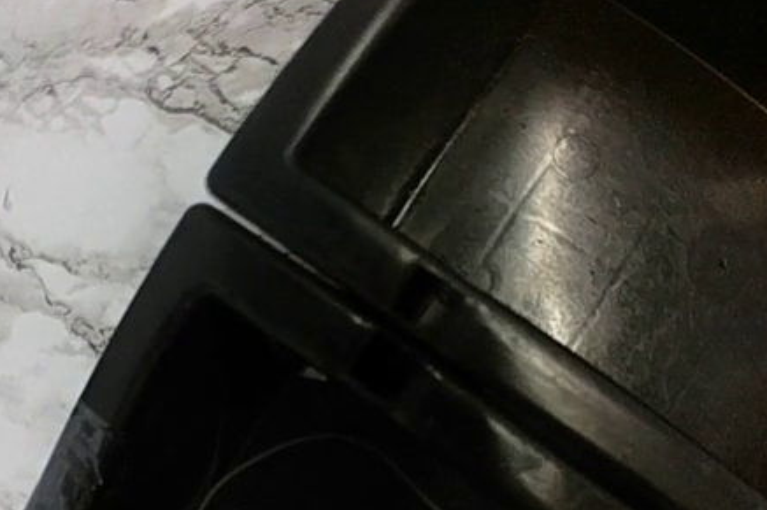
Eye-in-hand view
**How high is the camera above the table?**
15.3 centimetres

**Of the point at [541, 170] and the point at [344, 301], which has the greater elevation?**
the point at [344, 301]

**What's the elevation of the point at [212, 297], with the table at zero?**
7.8 centimetres

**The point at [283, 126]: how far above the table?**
7.9 centimetres

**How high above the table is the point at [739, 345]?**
0.0 centimetres

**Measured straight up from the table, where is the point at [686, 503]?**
8.0 centimetres

